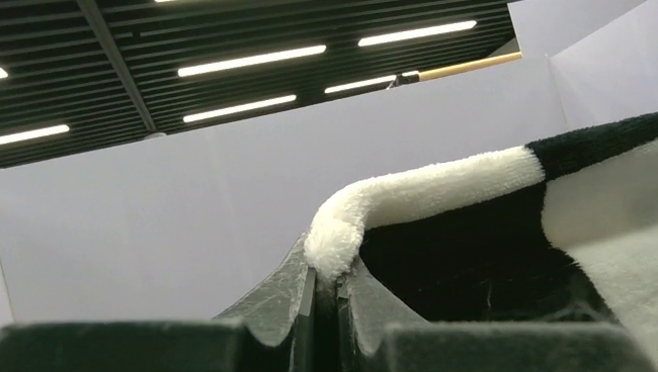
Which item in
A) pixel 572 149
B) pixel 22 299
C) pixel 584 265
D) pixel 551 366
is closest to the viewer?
pixel 551 366

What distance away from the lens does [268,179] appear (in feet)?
2.853

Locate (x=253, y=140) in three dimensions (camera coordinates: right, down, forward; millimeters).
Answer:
(-150, -91, 876)

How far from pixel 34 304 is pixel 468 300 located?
79.7cm

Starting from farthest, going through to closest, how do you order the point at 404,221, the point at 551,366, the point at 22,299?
1. the point at 22,299
2. the point at 404,221
3. the point at 551,366

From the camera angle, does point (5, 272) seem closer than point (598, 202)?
No

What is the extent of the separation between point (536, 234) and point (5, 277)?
0.843m

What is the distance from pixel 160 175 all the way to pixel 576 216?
768mm

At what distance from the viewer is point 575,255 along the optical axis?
0.183 meters

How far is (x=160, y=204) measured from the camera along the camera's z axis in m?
0.810

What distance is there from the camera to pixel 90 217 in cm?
77.7

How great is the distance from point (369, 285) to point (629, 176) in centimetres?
13.5

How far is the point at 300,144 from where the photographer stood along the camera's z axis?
900 mm

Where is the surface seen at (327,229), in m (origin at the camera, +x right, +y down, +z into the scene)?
(0.000, 0.012, 0.120)

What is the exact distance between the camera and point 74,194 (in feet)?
2.551

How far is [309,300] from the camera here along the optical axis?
8.9 centimetres

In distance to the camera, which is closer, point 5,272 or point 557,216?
point 557,216

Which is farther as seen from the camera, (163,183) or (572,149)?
(163,183)

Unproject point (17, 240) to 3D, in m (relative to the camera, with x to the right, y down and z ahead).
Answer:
(-0.532, 0.093, 0.742)

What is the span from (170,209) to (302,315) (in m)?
0.787

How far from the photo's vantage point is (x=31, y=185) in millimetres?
764

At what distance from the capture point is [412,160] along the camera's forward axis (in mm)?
960

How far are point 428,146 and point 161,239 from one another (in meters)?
0.587
